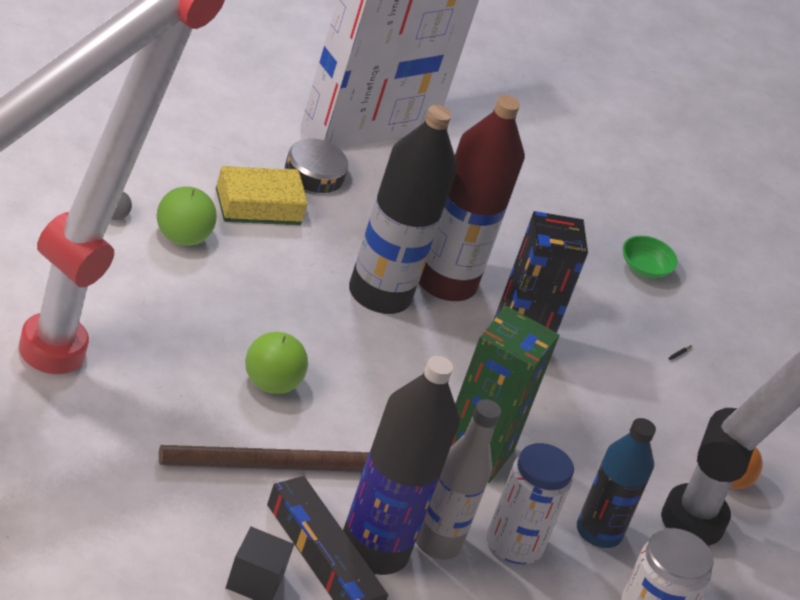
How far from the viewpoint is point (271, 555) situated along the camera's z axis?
3371 mm

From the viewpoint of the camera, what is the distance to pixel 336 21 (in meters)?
3.940

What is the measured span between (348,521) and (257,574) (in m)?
0.154

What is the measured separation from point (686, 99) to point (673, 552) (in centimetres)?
108.0

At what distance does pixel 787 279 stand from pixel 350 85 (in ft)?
2.240

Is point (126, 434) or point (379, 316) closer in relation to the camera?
point (126, 434)

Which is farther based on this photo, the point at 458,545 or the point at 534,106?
the point at 534,106

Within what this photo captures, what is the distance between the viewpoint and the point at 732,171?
4.253 m

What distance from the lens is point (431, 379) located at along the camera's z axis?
129.87 inches

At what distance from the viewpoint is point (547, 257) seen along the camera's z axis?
3.699 m

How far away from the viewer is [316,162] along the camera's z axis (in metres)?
3.967

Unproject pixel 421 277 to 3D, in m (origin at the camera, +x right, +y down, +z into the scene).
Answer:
(0.029, -0.030, 3.878)

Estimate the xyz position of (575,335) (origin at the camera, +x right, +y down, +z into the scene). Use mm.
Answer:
(236, 48, 3889)

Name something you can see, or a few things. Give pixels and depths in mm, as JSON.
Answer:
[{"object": "can", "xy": [318, 165], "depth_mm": 3963}, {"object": "bottle", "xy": [475, 204], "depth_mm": 3765}]

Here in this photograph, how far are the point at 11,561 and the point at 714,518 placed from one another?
897mm

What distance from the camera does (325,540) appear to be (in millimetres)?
3434

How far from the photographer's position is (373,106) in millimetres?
4031
